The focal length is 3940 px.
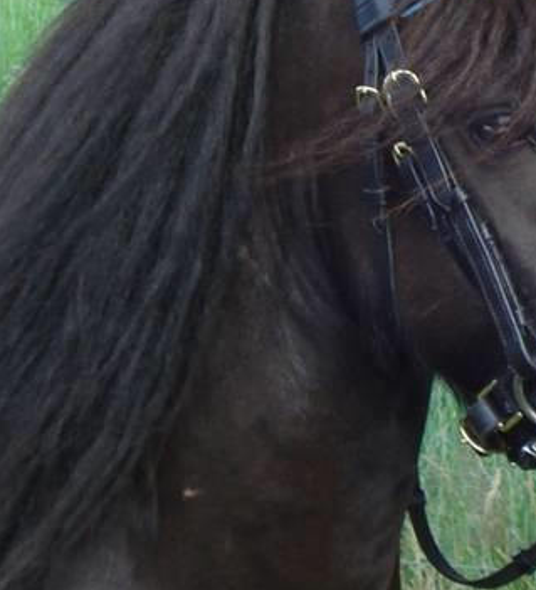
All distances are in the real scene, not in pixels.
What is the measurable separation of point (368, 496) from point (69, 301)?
0.37 m

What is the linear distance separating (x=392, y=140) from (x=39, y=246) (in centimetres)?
41

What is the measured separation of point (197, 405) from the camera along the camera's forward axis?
3.89 meters

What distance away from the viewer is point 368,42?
12.1 feet

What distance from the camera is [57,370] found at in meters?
3.83

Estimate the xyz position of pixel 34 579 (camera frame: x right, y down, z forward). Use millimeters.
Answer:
(-231, 280, 3893)

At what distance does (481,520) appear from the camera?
7.36 meters

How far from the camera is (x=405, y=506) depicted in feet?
13.3

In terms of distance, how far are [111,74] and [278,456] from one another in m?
0.41

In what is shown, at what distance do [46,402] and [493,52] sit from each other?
594 mm

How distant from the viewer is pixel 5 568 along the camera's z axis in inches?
152

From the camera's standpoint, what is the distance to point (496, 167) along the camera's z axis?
3567 millimetres

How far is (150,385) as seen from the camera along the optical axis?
3.81 m

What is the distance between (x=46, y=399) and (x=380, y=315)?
351 millimetres

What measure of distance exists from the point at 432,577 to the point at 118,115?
361cm

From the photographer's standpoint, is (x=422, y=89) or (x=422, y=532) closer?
(x=422, y=89)

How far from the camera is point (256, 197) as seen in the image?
379cm

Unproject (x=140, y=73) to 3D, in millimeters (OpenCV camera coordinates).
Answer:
(-123, -213, 3784)

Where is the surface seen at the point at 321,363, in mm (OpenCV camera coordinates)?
(52, 67, 3817)
